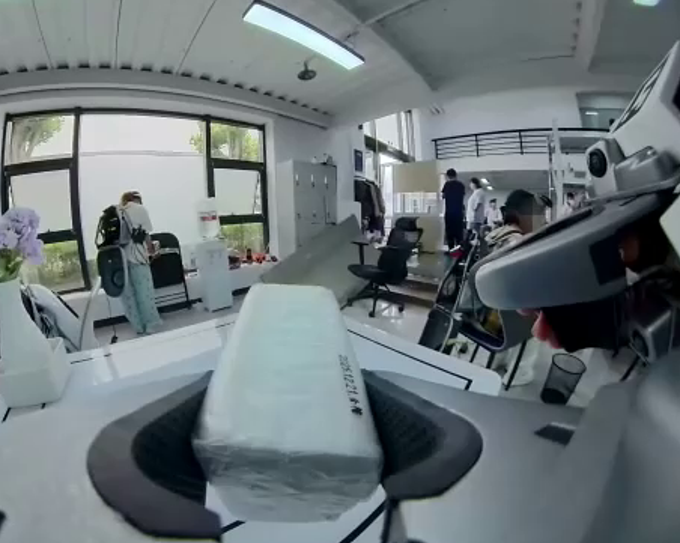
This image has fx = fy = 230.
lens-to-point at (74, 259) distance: 1.46 m
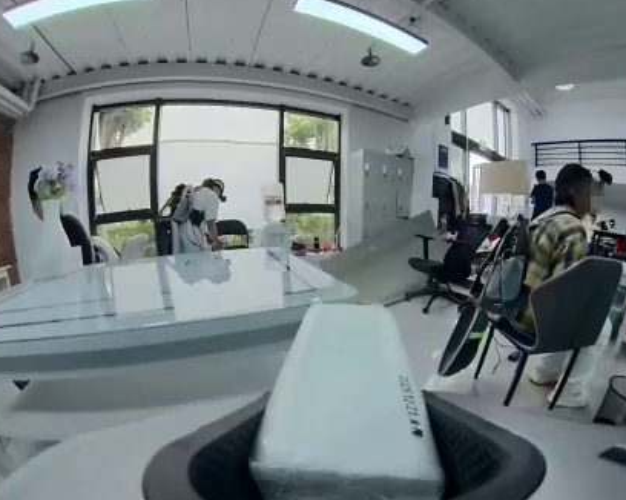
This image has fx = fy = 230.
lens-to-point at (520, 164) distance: 3.03 m
